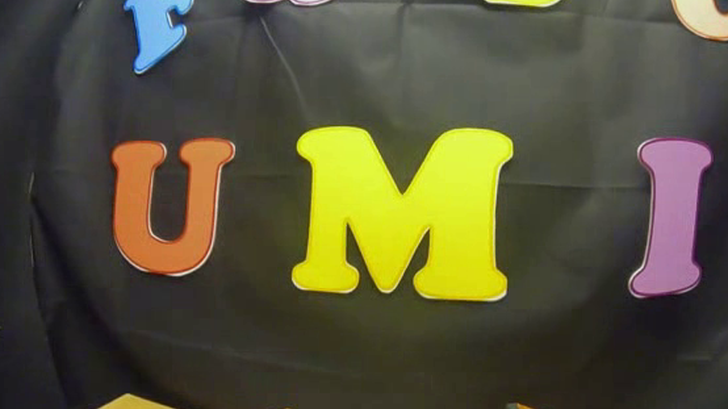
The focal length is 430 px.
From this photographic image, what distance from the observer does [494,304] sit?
25.86 inches

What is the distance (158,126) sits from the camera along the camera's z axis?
2.563 feet

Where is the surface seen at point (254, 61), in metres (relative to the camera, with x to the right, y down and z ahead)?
(-0.221, -0.321, 0.774)

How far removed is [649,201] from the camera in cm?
61.3

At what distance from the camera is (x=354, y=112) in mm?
737

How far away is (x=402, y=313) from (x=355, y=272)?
11.2 cm

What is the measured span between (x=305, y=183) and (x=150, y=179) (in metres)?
0.330

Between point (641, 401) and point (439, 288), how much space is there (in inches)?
19.67

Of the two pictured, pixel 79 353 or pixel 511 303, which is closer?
pixel 511 303

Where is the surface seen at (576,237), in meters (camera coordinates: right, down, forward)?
(0.352, 0.060, 0.638)

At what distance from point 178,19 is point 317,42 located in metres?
0.354

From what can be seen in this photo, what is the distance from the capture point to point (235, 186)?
0.751 meters

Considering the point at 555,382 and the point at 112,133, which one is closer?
the point at 555,382

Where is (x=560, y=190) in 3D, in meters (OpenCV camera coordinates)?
(0.326, -0.030, 0.649)

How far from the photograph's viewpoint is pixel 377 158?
2.343 feet

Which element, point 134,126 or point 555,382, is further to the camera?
point 134,126

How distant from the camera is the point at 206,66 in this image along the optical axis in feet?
2.559

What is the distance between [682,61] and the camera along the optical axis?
2.002ft

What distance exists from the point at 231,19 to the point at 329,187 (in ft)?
1.554

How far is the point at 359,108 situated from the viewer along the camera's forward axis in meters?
0.736

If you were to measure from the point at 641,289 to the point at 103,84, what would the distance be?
1223 mm
